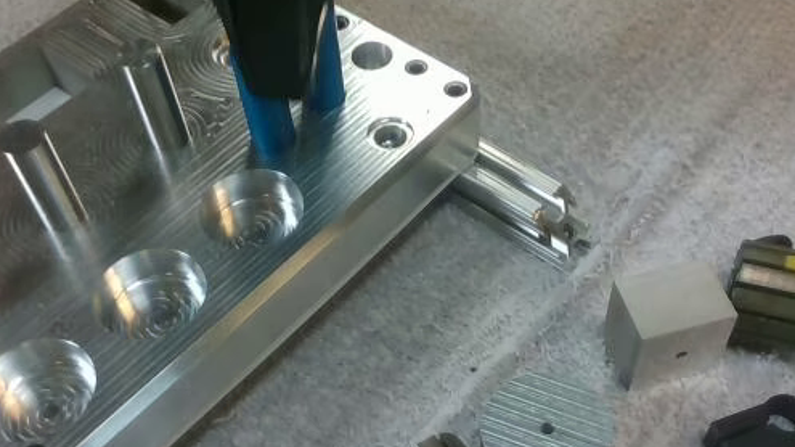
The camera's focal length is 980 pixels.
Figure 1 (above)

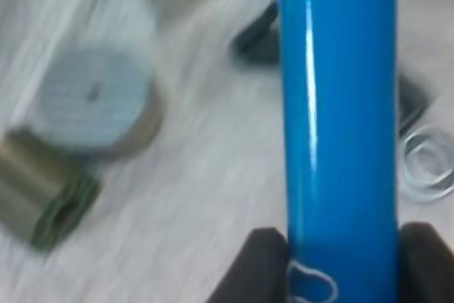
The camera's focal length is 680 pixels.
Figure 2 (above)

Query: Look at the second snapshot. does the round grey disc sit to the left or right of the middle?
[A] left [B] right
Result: [A]
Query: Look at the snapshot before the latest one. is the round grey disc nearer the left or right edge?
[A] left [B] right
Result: [B]
